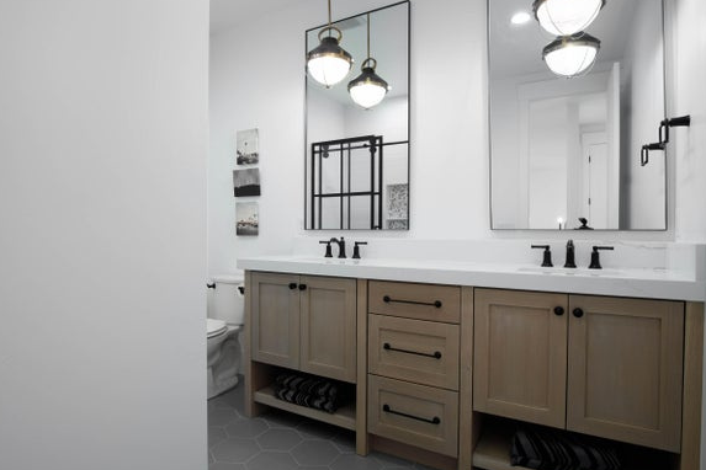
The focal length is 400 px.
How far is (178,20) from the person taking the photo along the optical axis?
43.9 inches

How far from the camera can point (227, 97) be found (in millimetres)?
3240

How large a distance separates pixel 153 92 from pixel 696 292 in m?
1.82

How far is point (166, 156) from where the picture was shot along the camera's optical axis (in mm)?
1088

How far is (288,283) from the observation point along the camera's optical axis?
225cm

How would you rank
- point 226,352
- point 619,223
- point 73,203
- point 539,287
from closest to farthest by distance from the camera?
point 73,203 < point 539,287 < point 619,223 < point 226,352

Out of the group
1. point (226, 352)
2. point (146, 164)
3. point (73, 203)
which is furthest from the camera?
point (226, 352)

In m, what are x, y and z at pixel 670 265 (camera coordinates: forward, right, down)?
(1.79, 1.33, 0.13)

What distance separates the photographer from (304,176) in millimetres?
2868

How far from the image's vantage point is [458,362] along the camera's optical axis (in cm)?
181

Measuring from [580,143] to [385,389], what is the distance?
158 centimetres

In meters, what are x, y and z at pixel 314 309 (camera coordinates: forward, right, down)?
(2.17, -0.21, 0.40)

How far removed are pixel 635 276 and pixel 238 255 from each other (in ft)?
8.36

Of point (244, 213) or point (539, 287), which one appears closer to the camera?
point (539, 287)

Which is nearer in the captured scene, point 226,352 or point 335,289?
point 335,289

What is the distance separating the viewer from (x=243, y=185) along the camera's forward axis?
312cm

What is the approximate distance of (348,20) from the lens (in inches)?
105

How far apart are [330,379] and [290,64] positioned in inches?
87.1

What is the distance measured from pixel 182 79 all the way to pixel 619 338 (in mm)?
1733

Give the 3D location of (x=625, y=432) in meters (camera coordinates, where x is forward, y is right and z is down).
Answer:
(1.55, 0.98, 0.72)

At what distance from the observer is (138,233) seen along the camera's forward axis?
102cm

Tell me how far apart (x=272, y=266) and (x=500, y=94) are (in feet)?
5.22

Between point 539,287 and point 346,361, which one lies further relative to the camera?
point 346,361
